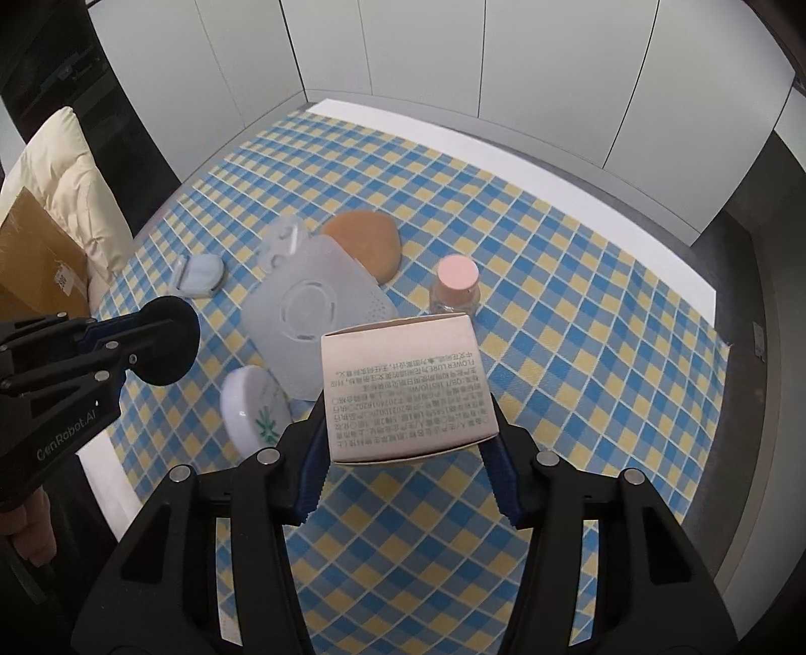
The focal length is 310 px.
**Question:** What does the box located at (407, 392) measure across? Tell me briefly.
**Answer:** My estimate is 5.0 centimeters.

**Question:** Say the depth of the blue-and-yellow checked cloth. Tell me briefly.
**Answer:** Roughly 18.0 centimeters from the viewpoint.

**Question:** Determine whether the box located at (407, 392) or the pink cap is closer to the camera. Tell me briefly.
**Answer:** The box, it seems.

